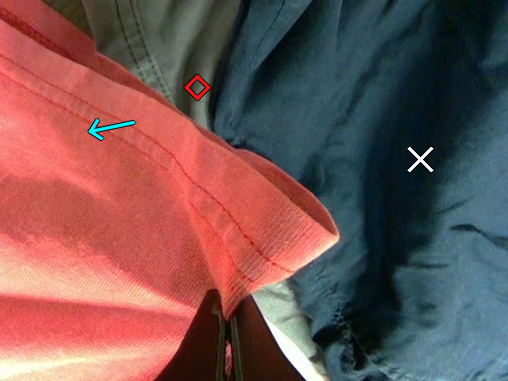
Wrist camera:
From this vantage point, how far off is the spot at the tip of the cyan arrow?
approx. 13.9 cm
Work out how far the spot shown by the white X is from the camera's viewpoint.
approx. 17.2 cm
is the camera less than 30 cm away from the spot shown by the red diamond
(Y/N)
Y
